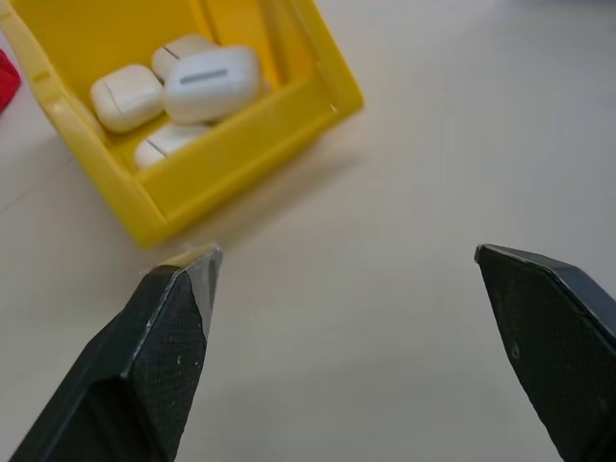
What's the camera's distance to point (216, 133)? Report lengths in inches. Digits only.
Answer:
6.4
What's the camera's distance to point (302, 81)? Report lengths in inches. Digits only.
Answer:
6.8
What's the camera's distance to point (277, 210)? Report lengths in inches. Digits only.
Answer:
7.6
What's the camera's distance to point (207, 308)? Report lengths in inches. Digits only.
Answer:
3.5
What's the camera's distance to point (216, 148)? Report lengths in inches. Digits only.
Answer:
6.3
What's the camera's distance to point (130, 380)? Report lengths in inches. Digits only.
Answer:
2.2
